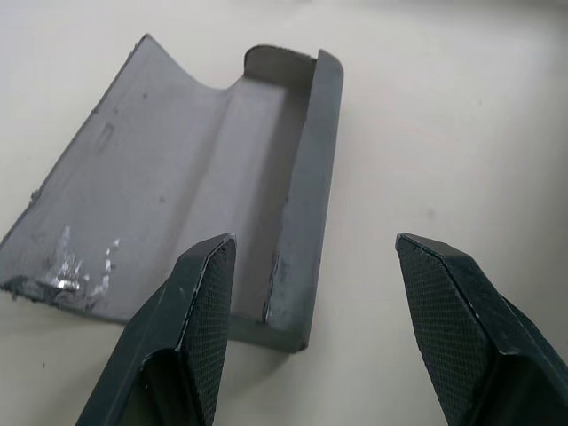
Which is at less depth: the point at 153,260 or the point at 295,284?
The nearer one is the point at 295,284.
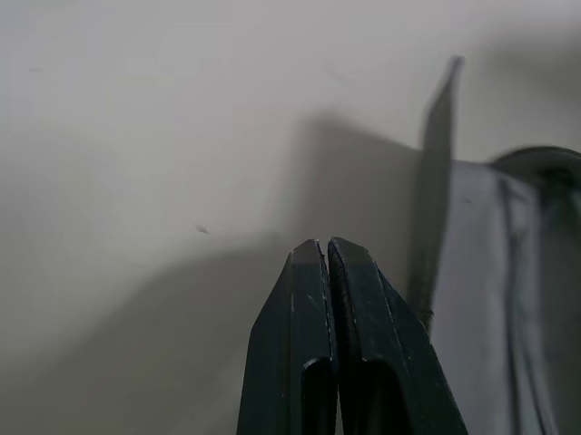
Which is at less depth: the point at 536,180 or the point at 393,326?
The nearer one is the point at 393,326.
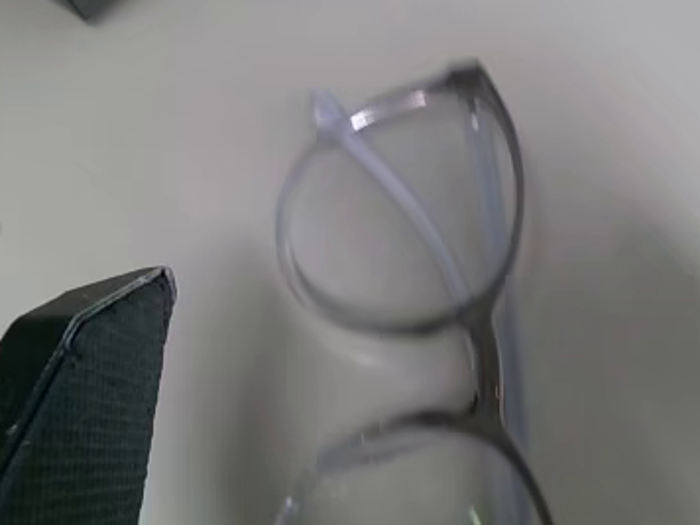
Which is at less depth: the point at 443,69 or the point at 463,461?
The nearer one is the point at 463,461.
